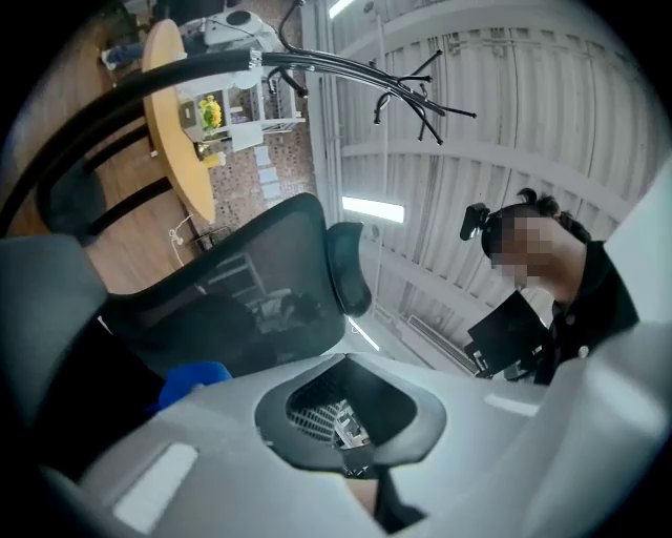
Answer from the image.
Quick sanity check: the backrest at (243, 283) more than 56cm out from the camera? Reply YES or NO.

NO.

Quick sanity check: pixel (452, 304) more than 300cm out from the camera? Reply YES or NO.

NO.

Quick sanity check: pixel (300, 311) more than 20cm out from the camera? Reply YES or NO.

YES.

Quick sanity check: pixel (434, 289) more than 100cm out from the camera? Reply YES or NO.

YES.

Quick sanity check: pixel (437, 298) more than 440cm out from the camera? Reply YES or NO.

NO.

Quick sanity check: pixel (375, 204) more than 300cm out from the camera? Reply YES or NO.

NO.

